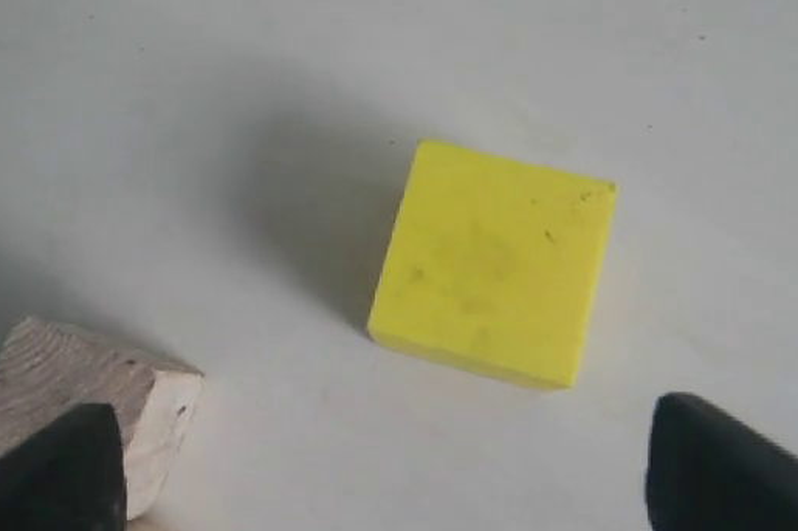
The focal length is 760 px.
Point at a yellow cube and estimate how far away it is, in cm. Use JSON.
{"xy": [495, 256], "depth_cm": 21.9}
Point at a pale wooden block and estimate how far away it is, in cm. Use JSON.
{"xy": [55, 366], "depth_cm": 23.4}
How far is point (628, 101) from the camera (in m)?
0.292
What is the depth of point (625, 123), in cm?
29.0
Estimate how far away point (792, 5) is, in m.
0.296
